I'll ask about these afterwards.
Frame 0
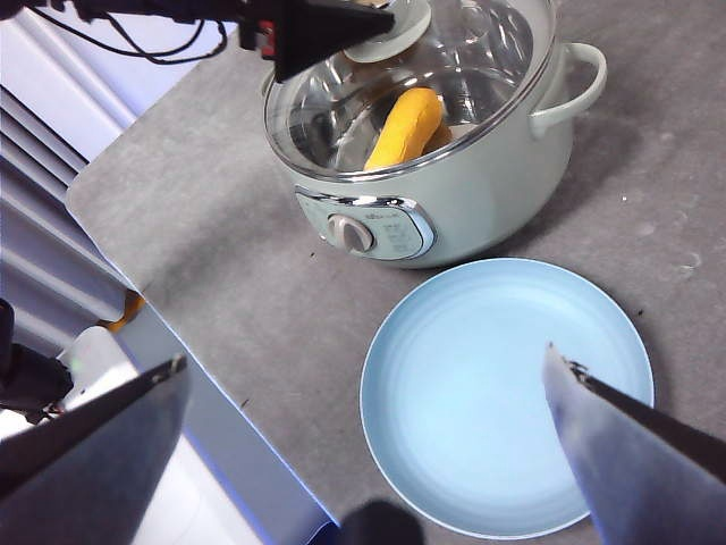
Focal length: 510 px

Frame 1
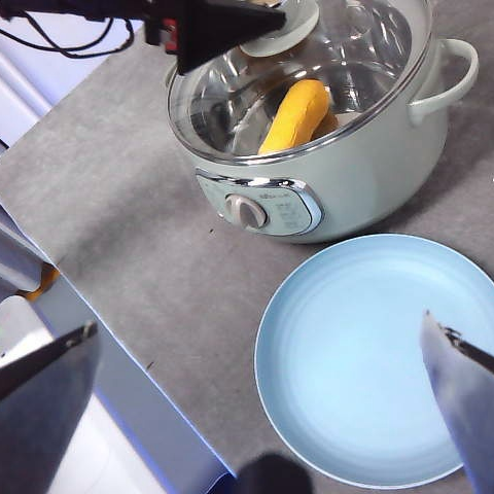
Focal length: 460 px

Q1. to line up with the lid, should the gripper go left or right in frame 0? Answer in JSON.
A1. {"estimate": "right"}

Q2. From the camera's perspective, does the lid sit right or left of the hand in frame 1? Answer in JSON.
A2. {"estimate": "right"}

